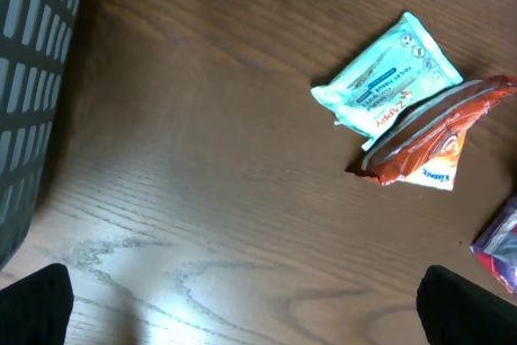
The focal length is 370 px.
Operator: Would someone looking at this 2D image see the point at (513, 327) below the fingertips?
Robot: Yes.
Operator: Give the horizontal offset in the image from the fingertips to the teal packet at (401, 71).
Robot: 14.8 cm to the right to line up with the teal packet at (401, 71).
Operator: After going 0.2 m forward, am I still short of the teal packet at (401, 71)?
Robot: yes
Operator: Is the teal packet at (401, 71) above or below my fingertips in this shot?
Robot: The teal packet at (401, 71) appears above the fingertips in the shot.
